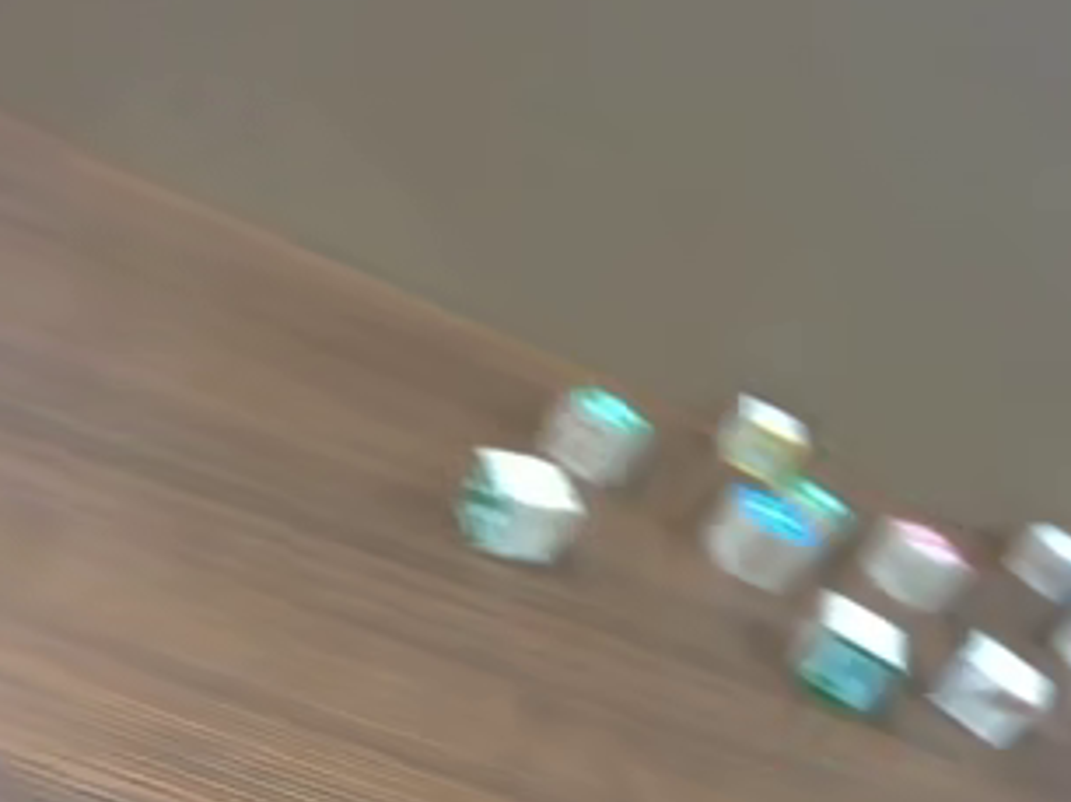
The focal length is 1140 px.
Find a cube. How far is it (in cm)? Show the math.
Position in the image: (519, 506)
Edge pixels: (462, 488), (578, 527)
Apparent size = √((578 - 462)² + (527 - 488)²) = 122 px
Physical size ≈ 4.8 cm
Depth = focal length · physical size / apparent size = 1140 · 4.8 / 122 = 44.9 cm
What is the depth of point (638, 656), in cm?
42.3
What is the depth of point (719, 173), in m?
0.563
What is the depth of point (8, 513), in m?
0.344
